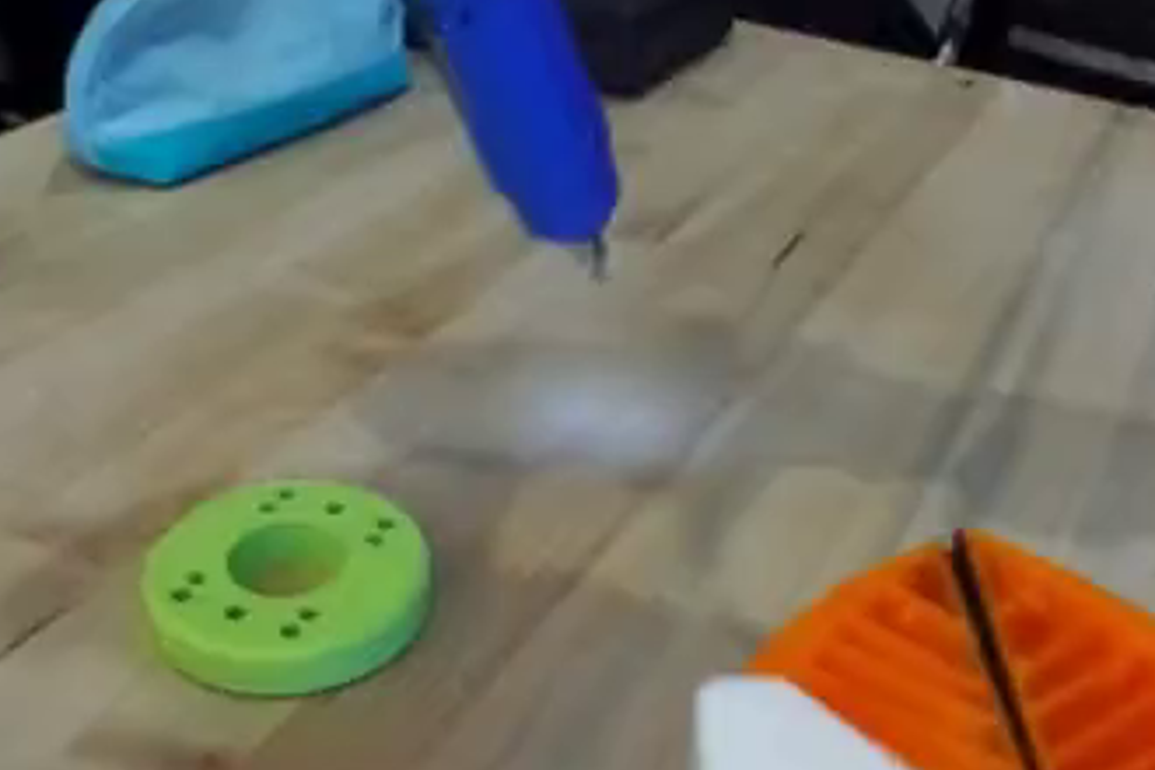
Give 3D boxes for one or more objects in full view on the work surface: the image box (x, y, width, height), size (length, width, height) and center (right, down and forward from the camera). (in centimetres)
green ring: [140, 480, 290, 216]; [8.5, 8.2, 2.1]; [-9.1, 6.7, 40.6] cm

